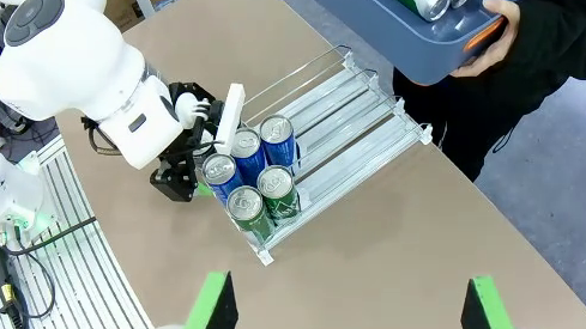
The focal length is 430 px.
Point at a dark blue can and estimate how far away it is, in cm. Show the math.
Location: (277, 135)
Edge pixels: (263, 146), (294, 136)
Size in pixels = sqrt((294 - 263)**2 + (146 - 136)**2) = 33 px
True size ~ 4.9 cm
Distance from the camera = focal length * true size / size in pixels = 430 * 4.9 / 33 = 63.8 cm
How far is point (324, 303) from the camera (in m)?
0.667
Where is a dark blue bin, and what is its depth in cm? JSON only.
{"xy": [423, 49], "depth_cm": 50.6}
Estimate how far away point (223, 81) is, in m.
0.860
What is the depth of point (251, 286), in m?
0.679
